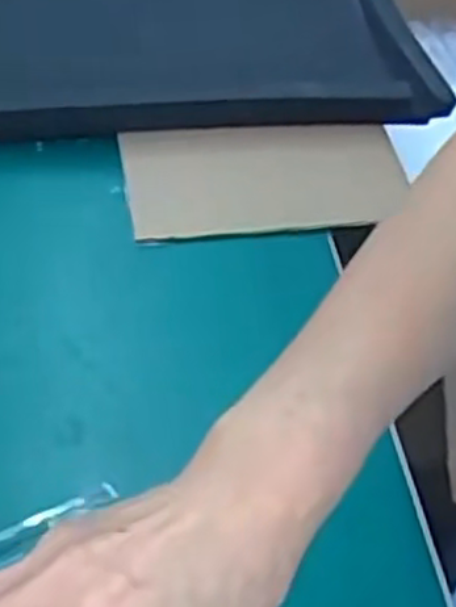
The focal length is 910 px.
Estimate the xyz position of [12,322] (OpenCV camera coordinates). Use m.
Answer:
(-0.127, 0.011, 0.526)

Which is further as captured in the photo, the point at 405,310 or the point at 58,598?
the point at 405,310

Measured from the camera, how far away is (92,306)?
1.790 feet

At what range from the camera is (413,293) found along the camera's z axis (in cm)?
34.9

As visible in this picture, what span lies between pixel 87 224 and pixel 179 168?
0.076 m

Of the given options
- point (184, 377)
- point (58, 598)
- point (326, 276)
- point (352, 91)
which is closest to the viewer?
point (58, 598)

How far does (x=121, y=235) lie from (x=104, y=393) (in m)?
0.118

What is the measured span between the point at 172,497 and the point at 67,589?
49 millimetres

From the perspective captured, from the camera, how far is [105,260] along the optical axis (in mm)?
569

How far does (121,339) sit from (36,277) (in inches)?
2.61

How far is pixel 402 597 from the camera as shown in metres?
0.449

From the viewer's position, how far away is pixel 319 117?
0.651m

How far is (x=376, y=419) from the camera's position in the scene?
1.085 ft

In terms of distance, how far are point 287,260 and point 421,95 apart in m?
0.164

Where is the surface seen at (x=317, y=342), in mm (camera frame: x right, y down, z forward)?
(32, 14, 344)

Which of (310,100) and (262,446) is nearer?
(262,446)

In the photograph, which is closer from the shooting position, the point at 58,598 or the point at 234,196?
the point at 58,598

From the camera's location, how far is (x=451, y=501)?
2.109ft

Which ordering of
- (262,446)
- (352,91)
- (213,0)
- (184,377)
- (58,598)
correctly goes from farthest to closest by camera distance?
(213,0)
(352,91)
(184,377)
(262,446)
(58,598)

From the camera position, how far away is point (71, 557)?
294 mm

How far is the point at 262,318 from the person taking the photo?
1.843ft

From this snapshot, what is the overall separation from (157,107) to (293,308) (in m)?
0.170

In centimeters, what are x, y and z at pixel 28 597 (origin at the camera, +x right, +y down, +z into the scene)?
(-6.3, 9.2, 28.9)
